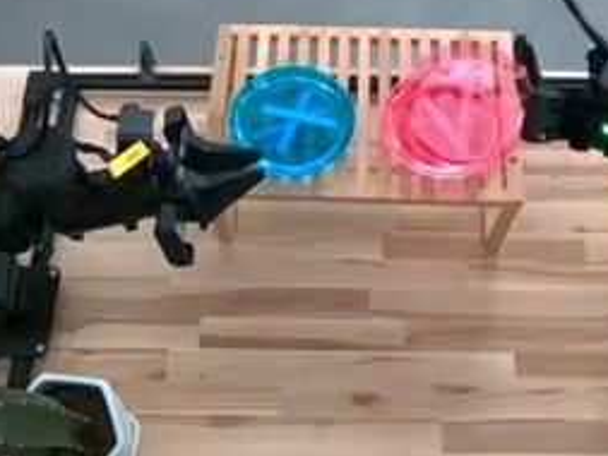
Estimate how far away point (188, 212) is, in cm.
70.6
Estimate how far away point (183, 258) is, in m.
0.681
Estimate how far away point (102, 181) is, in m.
0.723
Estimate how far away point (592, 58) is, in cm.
80.1
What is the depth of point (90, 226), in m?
0.734
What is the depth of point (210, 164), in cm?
75.4
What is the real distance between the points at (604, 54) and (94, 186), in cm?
52.3
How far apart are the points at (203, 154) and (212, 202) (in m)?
0.051
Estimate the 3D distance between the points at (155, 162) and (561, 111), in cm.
41.6
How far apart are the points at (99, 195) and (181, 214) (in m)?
0.083
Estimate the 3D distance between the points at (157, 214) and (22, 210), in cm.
13.5
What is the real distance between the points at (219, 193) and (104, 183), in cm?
10.9
